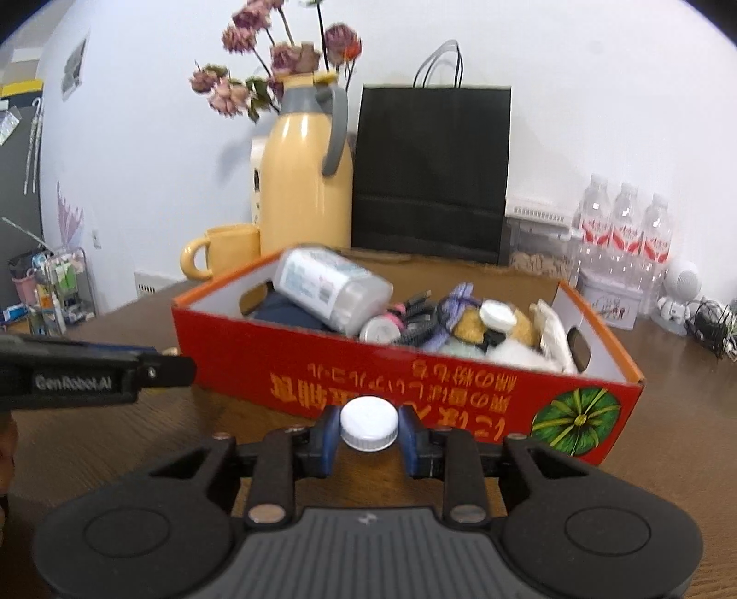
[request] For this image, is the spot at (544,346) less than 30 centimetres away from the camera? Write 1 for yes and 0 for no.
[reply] 1
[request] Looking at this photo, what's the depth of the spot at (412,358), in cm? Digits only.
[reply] 18.5
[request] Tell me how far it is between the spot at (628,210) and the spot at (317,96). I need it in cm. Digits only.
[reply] 53.4
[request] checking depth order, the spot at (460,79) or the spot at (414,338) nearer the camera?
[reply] spot at (414,338)
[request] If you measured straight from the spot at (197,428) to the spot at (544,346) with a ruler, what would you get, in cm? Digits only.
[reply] 26.6
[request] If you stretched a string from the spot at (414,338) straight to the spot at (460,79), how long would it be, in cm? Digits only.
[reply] 51.4
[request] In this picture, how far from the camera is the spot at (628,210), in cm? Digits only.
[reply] 43.7
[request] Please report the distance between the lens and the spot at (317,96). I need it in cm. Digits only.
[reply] 38.6
